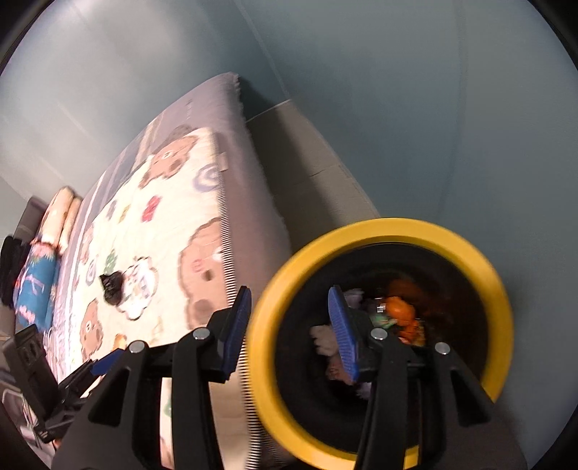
How long would a straight line from the spot at pixel column 139, row 79 to the spot at pixel column 444, row 266 be?
A. 103 cm
B. 316 cm
C. 180 cm
C
Determine whether the yellow-rimmed bin seen at column 379, row 231 is positioned farther from the camera than the spot at pixel column 128, row 210.
A. Yes
B. No
B
Could you check if the spot at pixel column 306, row 140 is closer to the camera than 49 cm?
A. Yes
B. No
B
Which lies at the greater depth: the spot at pixel column 444, row 266 or the spot at pixel column 122, row 196?
A. the spot at pixel column 444, row 266
B. the spot at pixel column 122, row 196
B
Give me the depth of the spot at pixel column 139, row 79.
A. 97 cm
B. 68 cm
C. 48 cm
A
